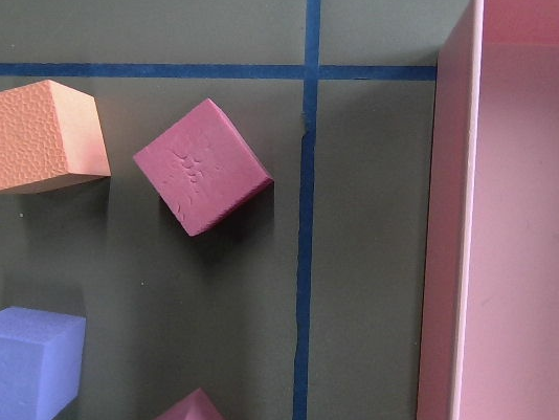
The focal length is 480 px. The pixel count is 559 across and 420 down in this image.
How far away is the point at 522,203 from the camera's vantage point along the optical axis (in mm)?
338

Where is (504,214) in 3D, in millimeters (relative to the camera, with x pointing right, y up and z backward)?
(155, -3, -339)

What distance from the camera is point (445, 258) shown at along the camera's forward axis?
281mm

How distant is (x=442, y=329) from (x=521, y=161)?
0.137m

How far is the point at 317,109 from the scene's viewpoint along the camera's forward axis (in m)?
0.345

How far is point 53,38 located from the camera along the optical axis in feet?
1.156

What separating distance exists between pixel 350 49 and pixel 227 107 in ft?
0.316

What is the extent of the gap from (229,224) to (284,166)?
0.191 feet

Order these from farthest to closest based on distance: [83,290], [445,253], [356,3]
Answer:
1. [83,290]
2. [356,3]
3. [445,253]

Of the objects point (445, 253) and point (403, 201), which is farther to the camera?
point (403, 201)

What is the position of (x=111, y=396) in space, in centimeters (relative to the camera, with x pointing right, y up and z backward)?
(-12.6, -14.0, -36.6)

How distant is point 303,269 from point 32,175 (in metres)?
0.190

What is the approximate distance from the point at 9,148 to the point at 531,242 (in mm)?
350

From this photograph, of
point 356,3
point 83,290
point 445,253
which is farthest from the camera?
point 83,290

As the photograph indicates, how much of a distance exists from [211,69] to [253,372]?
223 mm

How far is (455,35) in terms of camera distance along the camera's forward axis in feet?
0.932

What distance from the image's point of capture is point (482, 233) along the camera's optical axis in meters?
0.341

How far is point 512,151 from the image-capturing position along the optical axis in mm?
337

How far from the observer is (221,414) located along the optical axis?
1.187 feet

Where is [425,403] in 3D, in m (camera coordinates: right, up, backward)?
(0.095, -0.126, -0.323)

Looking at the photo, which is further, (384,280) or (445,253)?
(384,280)

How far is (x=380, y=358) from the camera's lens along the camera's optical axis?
0.353 m

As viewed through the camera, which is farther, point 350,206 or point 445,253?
point 350,206
